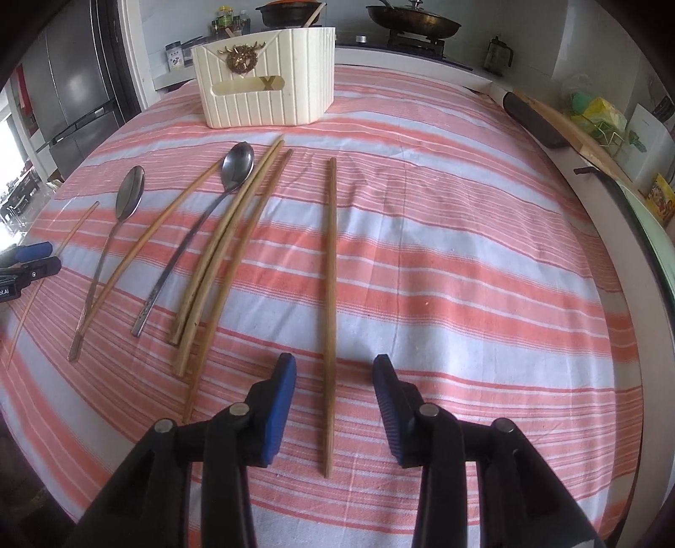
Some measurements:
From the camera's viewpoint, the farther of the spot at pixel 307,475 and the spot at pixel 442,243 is the spot at pixel 442,243.
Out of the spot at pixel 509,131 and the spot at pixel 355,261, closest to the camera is the spot at pixel 355,261.
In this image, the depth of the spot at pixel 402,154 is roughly 23 cm.
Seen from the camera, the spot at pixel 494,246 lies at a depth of 17 cm.
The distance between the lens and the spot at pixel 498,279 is 15 cm.
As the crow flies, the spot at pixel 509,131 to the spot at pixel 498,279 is 38 cm.
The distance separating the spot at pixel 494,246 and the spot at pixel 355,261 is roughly 11 cm.
